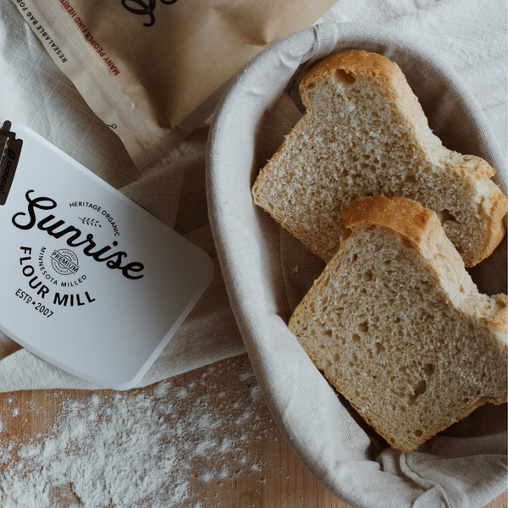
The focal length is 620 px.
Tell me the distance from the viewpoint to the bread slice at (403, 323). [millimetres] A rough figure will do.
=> Close to 299 millimetres.
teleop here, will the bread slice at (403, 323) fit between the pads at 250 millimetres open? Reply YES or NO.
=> YES
